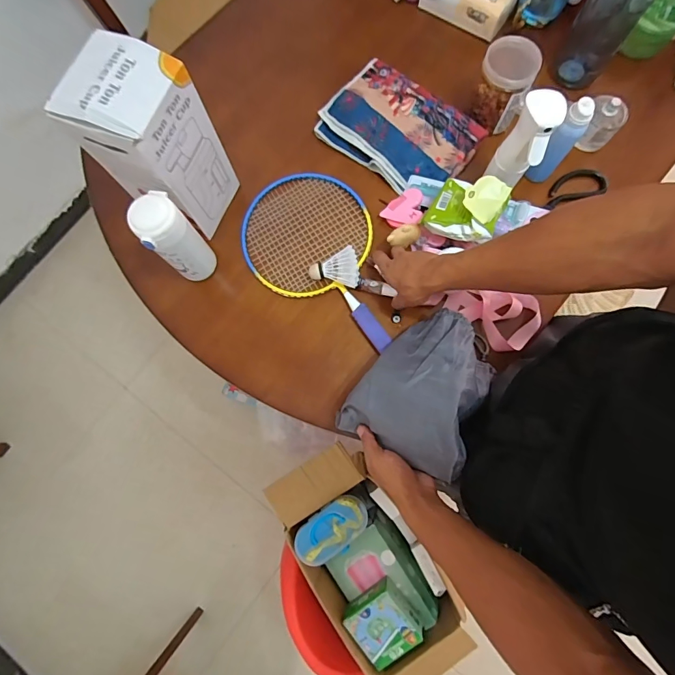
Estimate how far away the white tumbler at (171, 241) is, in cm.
59.3
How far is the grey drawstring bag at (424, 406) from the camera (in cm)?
54.9
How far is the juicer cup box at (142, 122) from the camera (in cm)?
56.2
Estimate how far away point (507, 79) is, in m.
0.617
